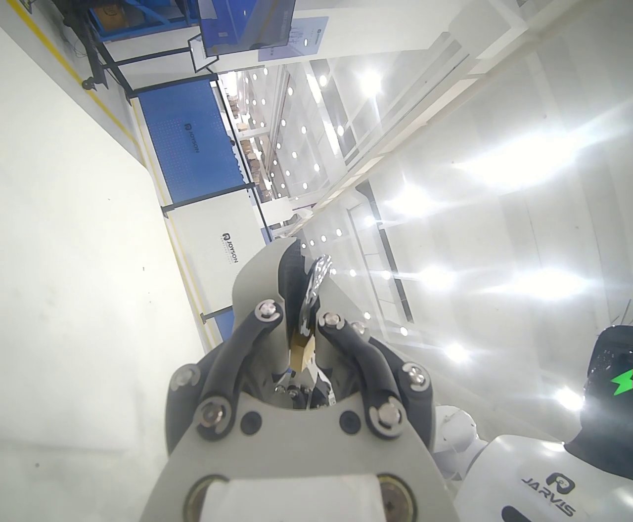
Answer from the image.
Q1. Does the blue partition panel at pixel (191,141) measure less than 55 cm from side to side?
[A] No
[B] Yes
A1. A

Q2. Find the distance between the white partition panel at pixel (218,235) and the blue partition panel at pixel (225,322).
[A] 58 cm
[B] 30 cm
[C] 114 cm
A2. C

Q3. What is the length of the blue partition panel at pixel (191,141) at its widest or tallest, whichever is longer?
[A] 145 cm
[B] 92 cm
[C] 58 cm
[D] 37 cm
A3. A

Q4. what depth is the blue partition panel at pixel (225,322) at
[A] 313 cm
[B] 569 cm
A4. A

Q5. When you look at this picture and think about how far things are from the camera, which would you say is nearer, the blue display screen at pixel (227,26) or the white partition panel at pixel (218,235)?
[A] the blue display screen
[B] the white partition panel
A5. A

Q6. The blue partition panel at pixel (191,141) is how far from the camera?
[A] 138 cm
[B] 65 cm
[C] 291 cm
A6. C

